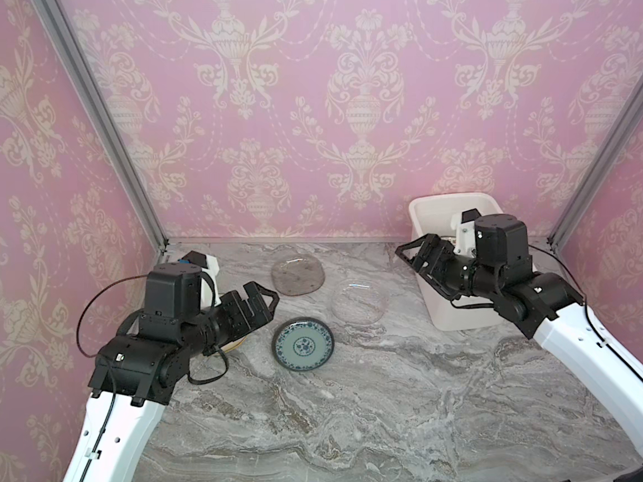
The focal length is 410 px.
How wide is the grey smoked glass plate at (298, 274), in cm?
15.4
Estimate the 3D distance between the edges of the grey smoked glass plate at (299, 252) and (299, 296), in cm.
13.2
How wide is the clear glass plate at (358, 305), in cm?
12.9
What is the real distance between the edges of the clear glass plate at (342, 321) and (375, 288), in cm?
13.2
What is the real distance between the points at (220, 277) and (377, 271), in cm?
44.1
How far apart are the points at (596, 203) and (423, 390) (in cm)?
70.2
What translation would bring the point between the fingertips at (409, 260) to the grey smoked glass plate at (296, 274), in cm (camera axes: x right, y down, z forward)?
-24.9, 2.1, 39.4
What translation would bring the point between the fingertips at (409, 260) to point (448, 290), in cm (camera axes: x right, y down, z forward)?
5.1, 5.3, -7.3
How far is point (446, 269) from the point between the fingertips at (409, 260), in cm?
10.8
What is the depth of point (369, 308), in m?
1.080
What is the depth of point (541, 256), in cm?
121.7
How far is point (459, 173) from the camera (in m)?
1.092
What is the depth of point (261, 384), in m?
0.949
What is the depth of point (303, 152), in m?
1.046
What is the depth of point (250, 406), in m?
0.916
